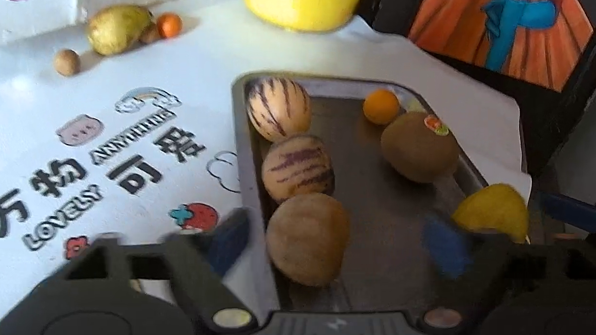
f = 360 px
Question: Is a gripper opening of 97 millimetres too small to fit around the small round brown fruit at (308, 231)?
Answer: no

Question: the spot where the grey tray at (386, 273) is: what camera-relative move (left/right, up/down, forward/back) gets the small round brown fruit at (308, 231) there?
Answer: 45 millimetres right; 41 millimetres down; 41 millimetres forward

